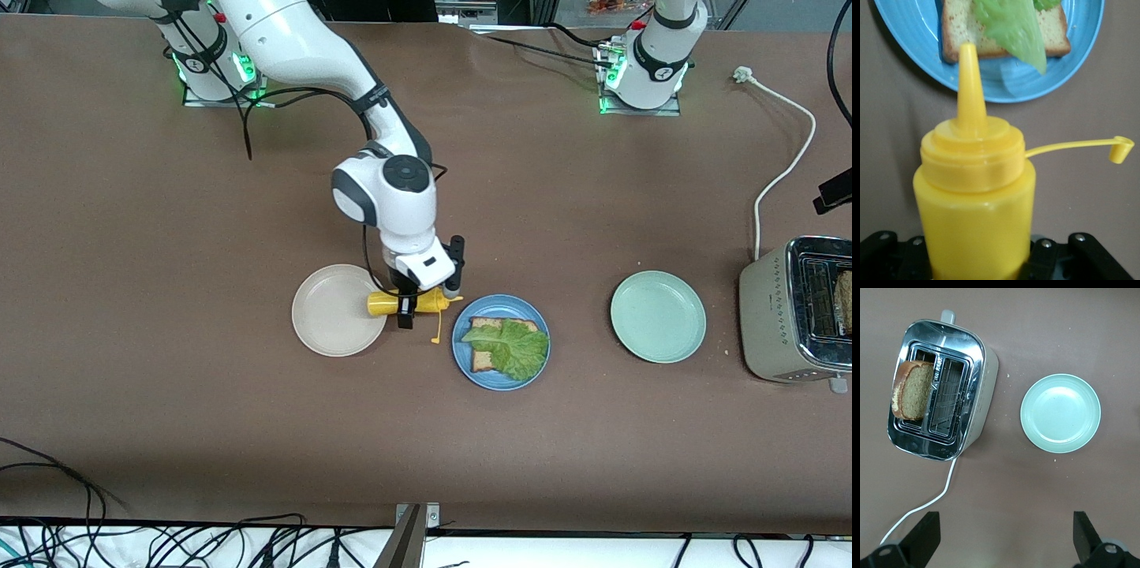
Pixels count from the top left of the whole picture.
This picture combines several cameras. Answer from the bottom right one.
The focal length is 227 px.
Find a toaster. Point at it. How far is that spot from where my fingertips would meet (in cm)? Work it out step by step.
Where the fingertips would meet: pixel (1007, 515), depth: about 16.4 cm
Toaster: pixel (979, 382), depth: about 40.3 cm
Ahead = object depth - fingertip depth = 40.3 - 16.4 = 23.9 cm
Right of the fingertips: about -6.4 cm
Down from the fingertips: about -14.8 cm
Distance = sqrt(ahead^2 + right^2 + down^2) = sqrt(23.9^2 + (-6.4)^2 + (-14.8)^2) = 28.8 cm
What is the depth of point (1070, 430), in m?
0.584
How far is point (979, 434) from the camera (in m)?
0.588
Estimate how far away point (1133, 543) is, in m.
0.645
